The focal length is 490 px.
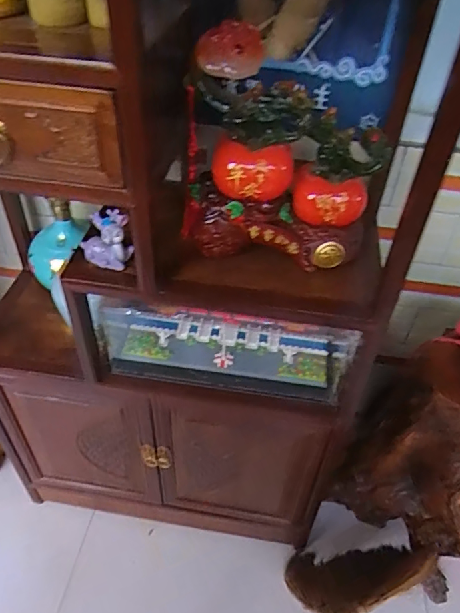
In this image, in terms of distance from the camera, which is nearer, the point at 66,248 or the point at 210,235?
the point at 210,235

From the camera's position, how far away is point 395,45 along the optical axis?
0.694 m

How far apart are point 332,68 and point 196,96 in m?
0.250

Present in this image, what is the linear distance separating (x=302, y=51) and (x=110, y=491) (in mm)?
1015

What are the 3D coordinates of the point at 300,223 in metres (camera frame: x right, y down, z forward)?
(0.099, -0.117, 0.692)

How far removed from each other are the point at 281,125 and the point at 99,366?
51.9 cm

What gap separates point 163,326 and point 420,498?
2.045 ft

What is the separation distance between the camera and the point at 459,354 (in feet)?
2.545

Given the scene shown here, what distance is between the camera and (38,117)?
1.724 feet

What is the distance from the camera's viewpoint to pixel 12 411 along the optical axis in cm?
98.0

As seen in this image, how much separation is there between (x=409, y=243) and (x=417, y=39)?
11.92 inches

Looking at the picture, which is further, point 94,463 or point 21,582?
point 21,582

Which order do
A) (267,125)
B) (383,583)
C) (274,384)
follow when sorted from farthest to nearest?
1. (383,583)
2. (274,384)
3. (267,125)

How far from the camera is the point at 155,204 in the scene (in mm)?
794

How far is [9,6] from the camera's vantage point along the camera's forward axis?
1.869 feet

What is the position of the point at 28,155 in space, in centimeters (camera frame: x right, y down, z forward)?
(-22.7, -17.0, 55.5)

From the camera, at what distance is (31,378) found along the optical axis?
0.892 metres

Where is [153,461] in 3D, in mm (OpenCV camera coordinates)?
(-160, 321, 1023)

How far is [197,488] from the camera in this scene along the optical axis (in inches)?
43.66

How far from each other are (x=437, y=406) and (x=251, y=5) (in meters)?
0.678

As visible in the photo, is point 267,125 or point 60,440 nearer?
point 267,125

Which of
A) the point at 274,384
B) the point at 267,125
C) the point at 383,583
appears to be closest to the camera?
the point at 267,125

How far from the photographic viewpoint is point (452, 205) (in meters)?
0.856
